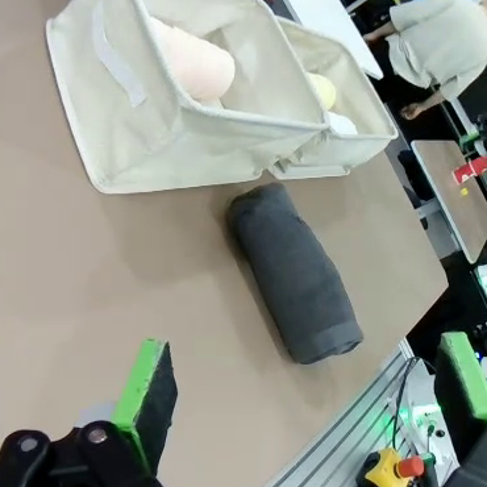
- Please work out how wide the dark grey towel at (x=295, y=274) is.
- Maybe 8.3 cm.
- how long is the thing, the dark grey towel at (x=295, y=274)
- It's about 19.7 cm long.
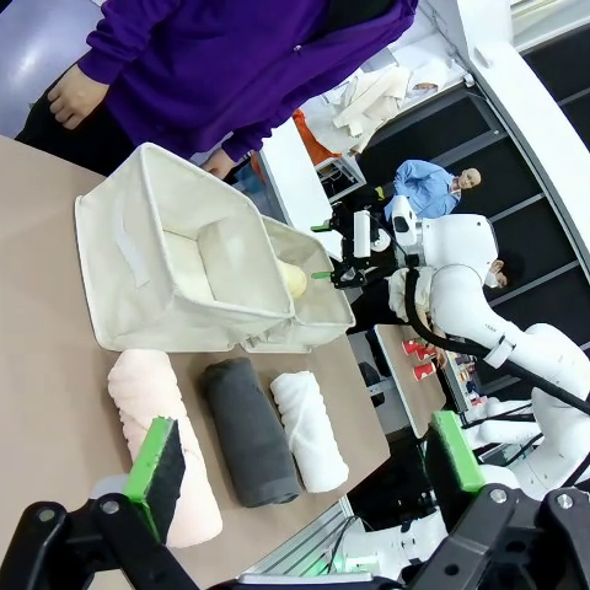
- Please work out how wide the grey towel at (x=252, y=436) is.
- Maybe 8.4 cm.
- how long is the thing, the grey towel at (x=252, y=436)
- It's about 19.9 cm long.
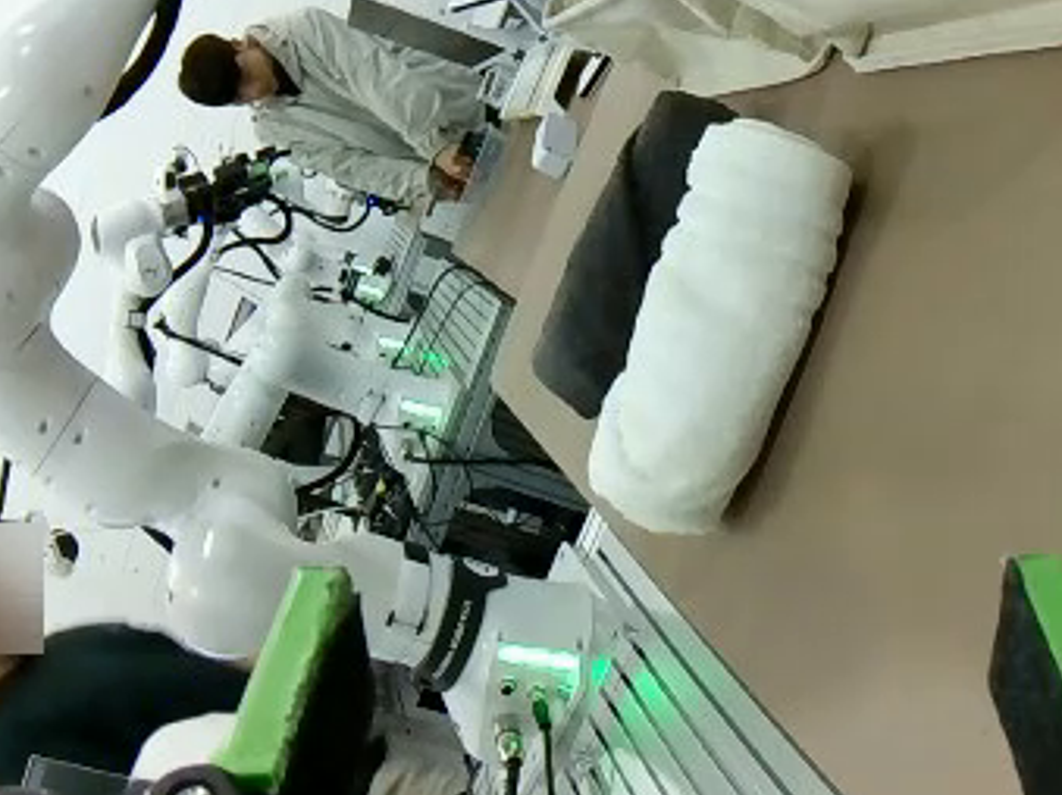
- Please work out how wide the white towel at (x=750, y=248) is.
- Maybe 8.2 cm.
- how long is the thing, the white towel at (x=750, y=248)
- It's about 20.6 cm long.
